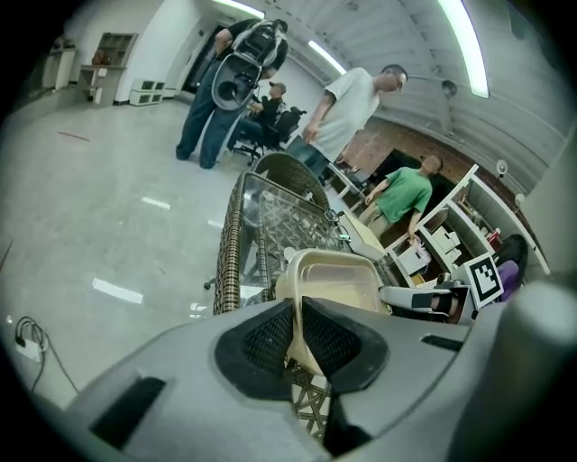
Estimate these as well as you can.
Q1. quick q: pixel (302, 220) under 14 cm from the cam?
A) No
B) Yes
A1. A)

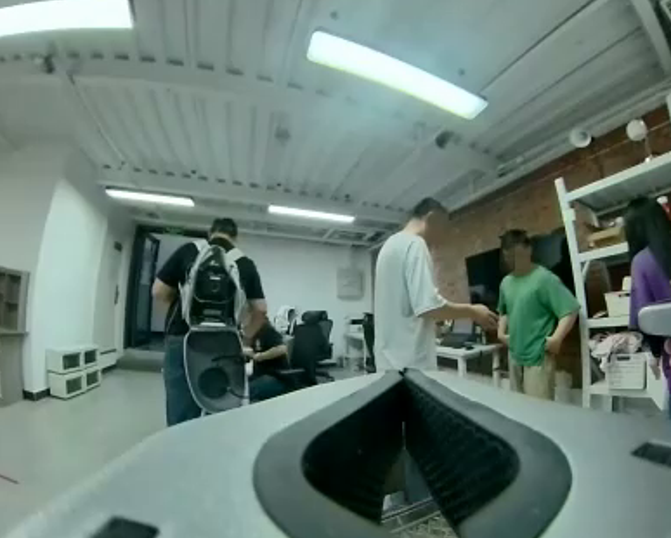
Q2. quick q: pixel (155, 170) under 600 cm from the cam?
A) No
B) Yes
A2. B)

